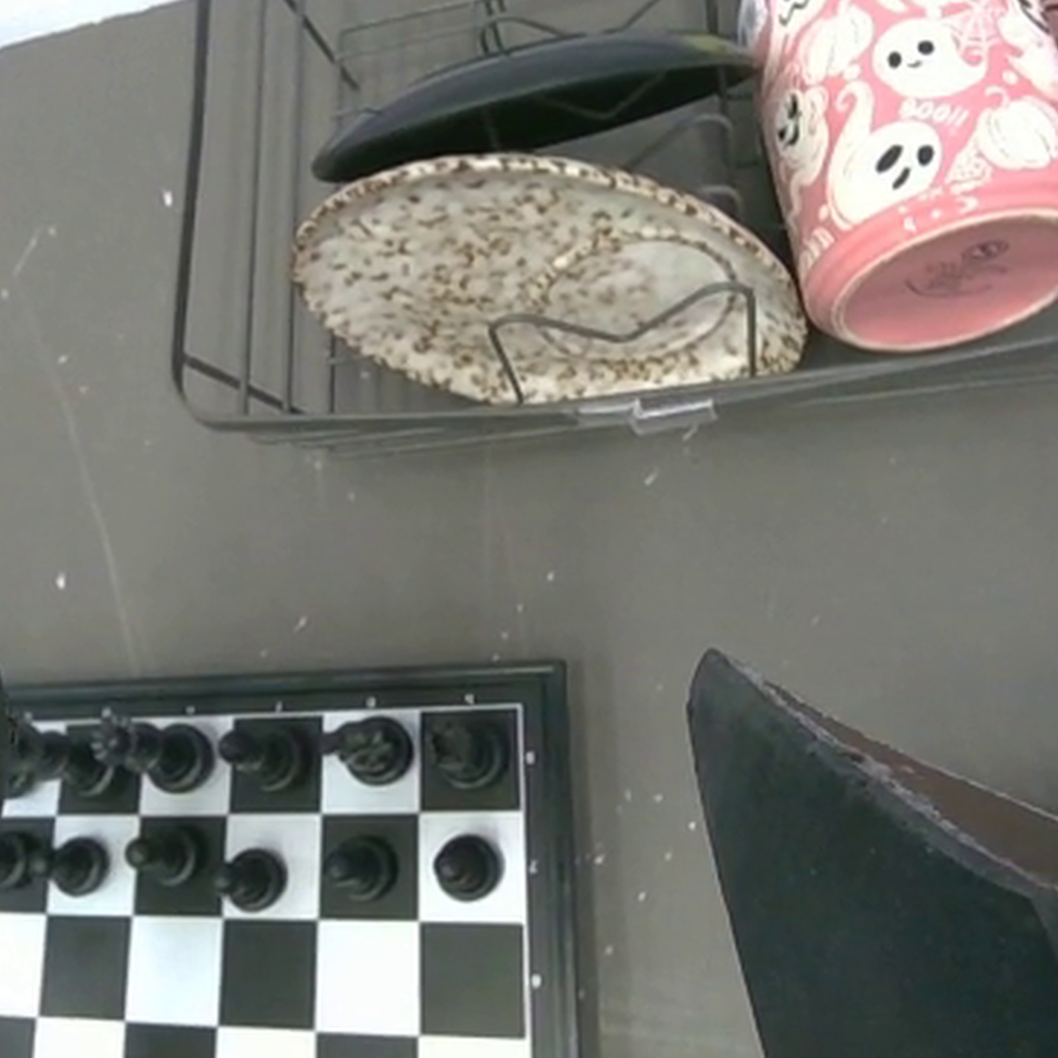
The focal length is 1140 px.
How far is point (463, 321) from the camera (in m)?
0.394
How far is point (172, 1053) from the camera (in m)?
0.388
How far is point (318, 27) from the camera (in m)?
0.537
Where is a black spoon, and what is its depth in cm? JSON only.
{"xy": [542, 91], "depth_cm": 31.9}
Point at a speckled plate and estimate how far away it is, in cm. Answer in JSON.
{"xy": [542, 274], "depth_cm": 37.3}
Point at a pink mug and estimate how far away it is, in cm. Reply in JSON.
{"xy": [919, 71], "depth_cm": 31.8}
